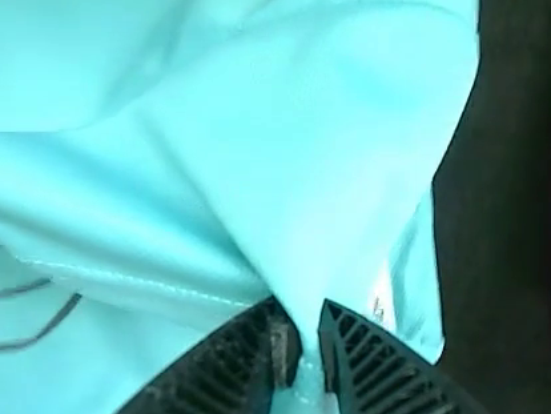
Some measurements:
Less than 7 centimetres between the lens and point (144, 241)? Nope
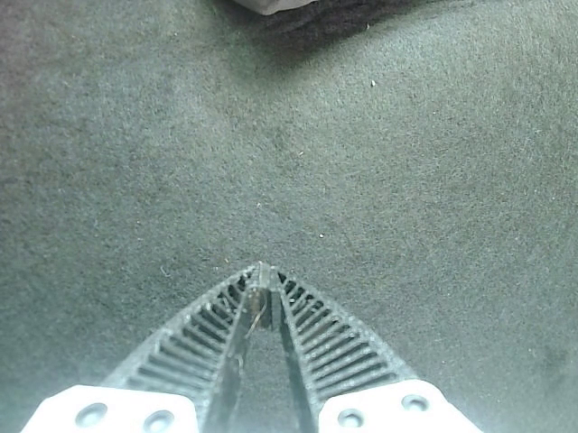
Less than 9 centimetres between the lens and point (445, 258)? Nope
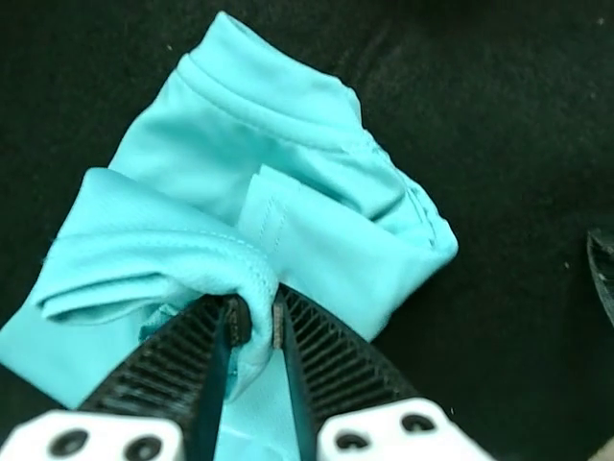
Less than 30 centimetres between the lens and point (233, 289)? Yep
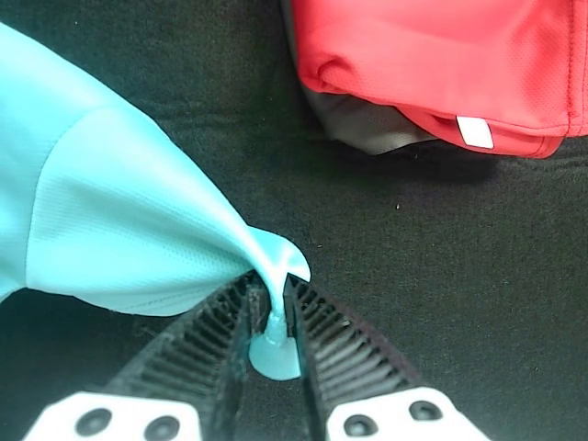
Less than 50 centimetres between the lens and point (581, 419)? Yep
